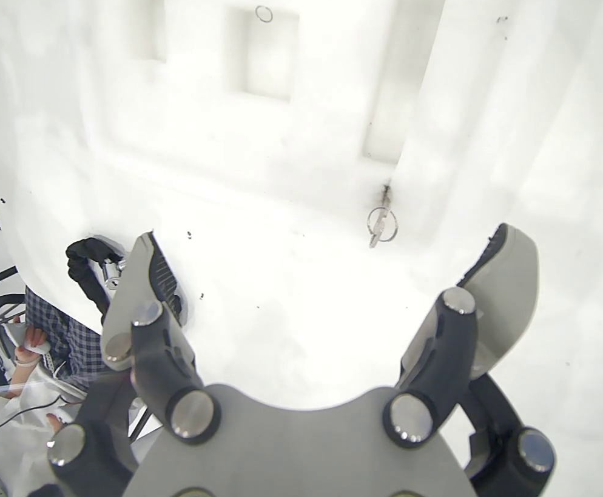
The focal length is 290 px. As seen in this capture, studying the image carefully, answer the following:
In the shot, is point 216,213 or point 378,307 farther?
point 216,213

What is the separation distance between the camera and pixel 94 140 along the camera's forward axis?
24.6 centimetres

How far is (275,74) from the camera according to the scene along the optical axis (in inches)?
6.65

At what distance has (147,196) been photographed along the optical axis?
1.020 feet

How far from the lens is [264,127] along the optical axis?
0.188 metres

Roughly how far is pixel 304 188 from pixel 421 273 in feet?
0.376

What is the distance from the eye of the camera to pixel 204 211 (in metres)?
0.289

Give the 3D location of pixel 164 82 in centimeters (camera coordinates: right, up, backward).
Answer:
(-10.3, 12.2, -20.1)

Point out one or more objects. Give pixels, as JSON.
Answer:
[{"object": "wire ring", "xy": [381, 226]}]

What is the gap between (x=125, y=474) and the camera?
0.229ft

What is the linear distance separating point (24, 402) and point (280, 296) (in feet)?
3.072

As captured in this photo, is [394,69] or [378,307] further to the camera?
[378,307]

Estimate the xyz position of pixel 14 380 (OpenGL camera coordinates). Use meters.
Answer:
(-0.834, -0.389, -0.846)

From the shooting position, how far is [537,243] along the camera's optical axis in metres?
0.180

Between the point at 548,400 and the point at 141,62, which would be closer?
the point at 141,62

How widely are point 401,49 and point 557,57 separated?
84 millimetres

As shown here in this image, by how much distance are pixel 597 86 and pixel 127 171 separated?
0.338m

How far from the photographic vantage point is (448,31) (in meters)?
0.123
